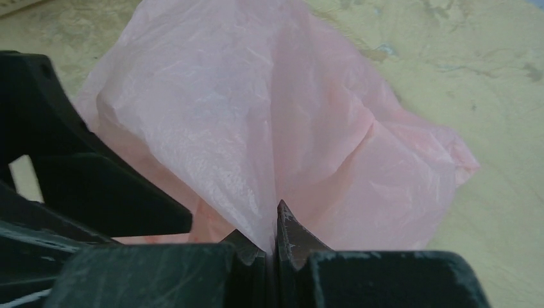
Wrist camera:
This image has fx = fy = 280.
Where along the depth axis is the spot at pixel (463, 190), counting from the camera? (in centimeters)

28.8 cm

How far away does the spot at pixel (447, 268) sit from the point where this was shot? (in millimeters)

32 mm

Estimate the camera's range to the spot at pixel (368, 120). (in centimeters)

25.7 cm

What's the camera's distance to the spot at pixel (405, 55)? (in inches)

12.2 in

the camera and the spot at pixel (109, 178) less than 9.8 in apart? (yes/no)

Yes

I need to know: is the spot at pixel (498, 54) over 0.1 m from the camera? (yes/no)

Yes

